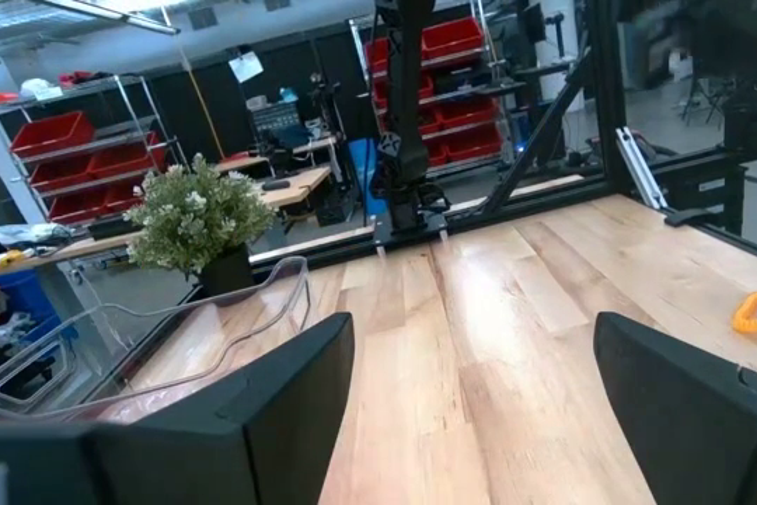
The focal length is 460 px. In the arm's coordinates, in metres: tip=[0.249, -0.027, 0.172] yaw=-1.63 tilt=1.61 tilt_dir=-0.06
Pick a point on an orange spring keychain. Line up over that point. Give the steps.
Orange spring keychain: pixel (752, 321)
Spot straight below the gripper: below the image
Error right in the image ≈ 0.221 m
Error up in the image ≈ 0.244 m
Image right, in the arm's axes = (cos(yaw), sin(yaw)) = (cos(-1.63), sin(-1.63)) = (-0.059, -0.998)
Image up, in the arm's axes = (-sin(yaw), cos(yaw)) = (0.998, -0.059)
Move = error right × image right + error up × image up = 0.221 × (-0.059, -0.998) + 0.244 × (0.998, -0.059) = (0.230, -0.235) m
New position = tip + move = (0.249, -0.027) + (0.230, -0.235) = (0.479, -0.262) m
Distance to move = √(0.230² + (-0.235)²) = 0.329 m
Lined up before the move (within 0.02 m)? 0.329 ≥ 0.02, so no
